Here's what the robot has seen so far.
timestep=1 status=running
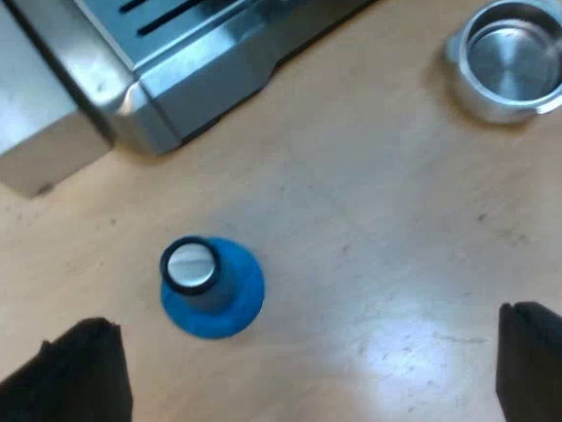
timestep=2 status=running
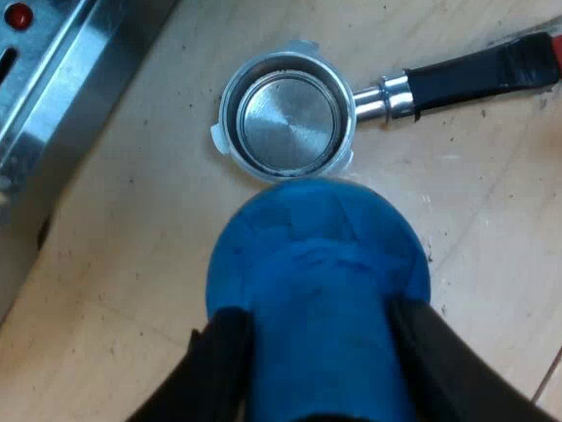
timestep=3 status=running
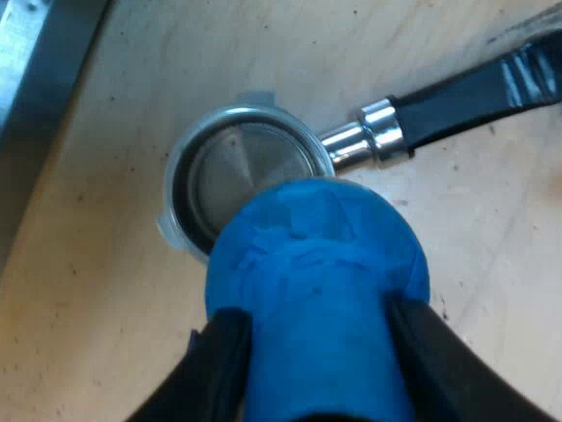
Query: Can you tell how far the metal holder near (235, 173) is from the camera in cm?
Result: Approximately 22 cm.
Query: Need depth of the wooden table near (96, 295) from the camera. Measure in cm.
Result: Approximately 24 cm.
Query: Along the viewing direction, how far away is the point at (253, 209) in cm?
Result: Approximately 13 cm.
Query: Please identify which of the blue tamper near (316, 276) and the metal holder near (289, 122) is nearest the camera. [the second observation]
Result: The blue tamper.
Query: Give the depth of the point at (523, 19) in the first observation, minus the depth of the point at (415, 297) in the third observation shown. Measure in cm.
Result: 18 cm.
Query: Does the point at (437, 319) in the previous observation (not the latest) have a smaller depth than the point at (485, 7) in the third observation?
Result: Yes.
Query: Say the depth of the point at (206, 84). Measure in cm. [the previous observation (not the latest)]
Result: Approximately 30 cm.
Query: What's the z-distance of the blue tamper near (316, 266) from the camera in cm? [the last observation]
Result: Approximately 11 cm.
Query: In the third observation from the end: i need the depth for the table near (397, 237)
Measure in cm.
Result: Approximately 31 cm.
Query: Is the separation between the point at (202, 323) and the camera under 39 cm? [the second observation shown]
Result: Yes.
